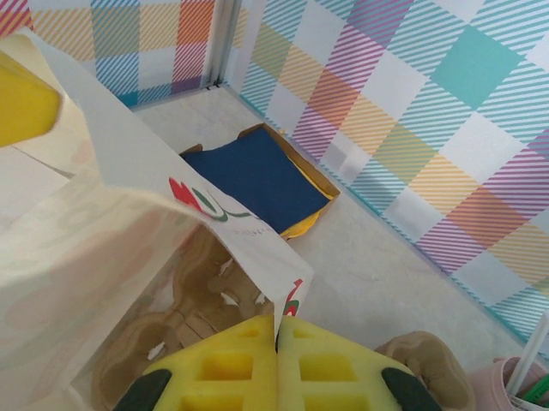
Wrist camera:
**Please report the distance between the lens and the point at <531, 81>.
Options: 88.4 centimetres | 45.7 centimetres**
45.7 centimetres

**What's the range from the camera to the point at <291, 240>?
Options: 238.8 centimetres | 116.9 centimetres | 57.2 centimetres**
57.2 centimetres

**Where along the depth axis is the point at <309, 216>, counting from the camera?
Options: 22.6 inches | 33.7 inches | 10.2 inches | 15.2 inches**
22.6 inches

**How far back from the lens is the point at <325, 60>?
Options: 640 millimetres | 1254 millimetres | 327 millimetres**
640 millimetres

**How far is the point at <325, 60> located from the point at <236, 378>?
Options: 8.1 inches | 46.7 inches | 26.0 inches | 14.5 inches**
26.0 inches

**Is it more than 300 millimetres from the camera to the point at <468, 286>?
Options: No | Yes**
Yes

